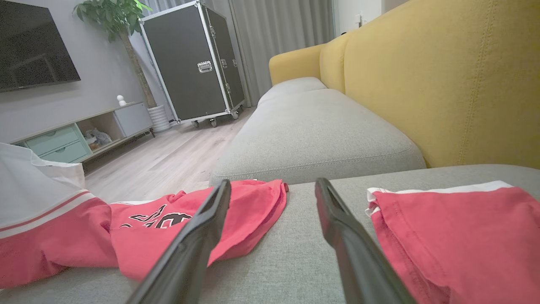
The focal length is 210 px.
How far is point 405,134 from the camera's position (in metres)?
0.593

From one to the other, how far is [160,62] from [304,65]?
1.630 m

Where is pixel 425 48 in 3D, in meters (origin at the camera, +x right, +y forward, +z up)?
(0.359, 0.466, 0.278)

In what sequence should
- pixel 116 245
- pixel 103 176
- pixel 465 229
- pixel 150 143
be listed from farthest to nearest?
pixel 150 143 → pixel 103 176 → pixel 116 245 → pixel 465 229

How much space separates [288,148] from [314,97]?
670 mm

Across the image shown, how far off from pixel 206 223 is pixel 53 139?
7.788 feet

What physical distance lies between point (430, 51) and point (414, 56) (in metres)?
0.068

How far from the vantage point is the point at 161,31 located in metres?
2.179

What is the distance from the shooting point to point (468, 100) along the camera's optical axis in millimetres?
384

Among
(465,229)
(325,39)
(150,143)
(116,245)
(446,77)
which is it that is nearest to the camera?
(465,229)

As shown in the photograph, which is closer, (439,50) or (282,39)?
(439,50)

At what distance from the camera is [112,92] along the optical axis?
2.619 m

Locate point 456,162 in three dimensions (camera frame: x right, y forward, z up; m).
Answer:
(0.406, 0.442, 0.014)

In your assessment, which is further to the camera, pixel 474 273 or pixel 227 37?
pixel 227 37

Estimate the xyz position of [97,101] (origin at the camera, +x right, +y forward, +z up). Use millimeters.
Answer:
(-2030, 2396, 801)

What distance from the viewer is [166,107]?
350.9 cm

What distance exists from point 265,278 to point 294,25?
353.7cm

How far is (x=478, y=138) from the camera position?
39.5 cm

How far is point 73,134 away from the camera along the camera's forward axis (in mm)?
1801

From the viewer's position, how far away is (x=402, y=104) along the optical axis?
600mm

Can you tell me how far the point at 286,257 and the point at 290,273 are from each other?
0.061ft

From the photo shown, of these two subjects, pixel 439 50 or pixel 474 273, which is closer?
pixel 474 273

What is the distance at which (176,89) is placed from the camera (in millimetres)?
2430
